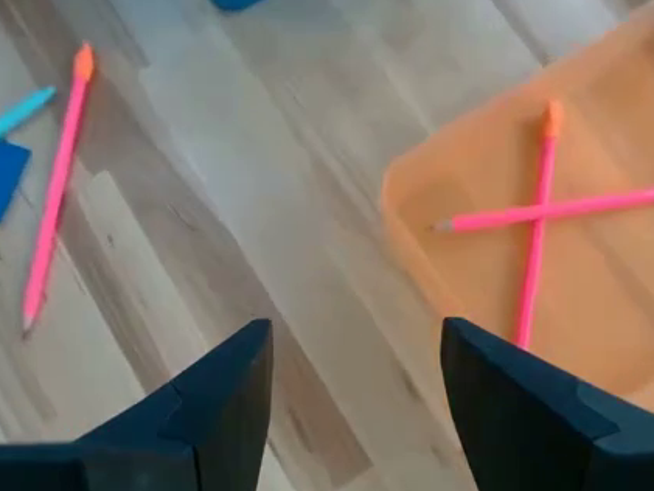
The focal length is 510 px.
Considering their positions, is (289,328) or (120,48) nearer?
(289,328)

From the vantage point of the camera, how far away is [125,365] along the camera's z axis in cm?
28.4

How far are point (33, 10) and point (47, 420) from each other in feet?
0.857

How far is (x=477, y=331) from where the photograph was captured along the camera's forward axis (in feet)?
0.321

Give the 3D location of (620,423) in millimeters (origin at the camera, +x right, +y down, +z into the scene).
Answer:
(37, 22, 63)

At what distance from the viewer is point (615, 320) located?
0.972ft

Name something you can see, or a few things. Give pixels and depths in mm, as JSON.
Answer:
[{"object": "orange bin", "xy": [617, 268], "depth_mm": 303}]

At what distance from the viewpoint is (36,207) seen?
30.1 centimetres

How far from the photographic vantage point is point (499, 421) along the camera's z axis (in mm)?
80

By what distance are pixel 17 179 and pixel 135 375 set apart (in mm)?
141

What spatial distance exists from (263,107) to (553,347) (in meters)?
0.227

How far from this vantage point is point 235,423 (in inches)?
2.80

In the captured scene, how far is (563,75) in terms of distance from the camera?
1.069ft

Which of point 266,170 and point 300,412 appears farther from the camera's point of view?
point 266,170

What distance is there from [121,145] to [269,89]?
0.099m

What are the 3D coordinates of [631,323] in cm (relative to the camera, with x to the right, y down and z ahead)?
(17.9, 4.6, 29.6)

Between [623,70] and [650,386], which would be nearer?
[650,386]

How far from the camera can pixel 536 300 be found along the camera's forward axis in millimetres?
298
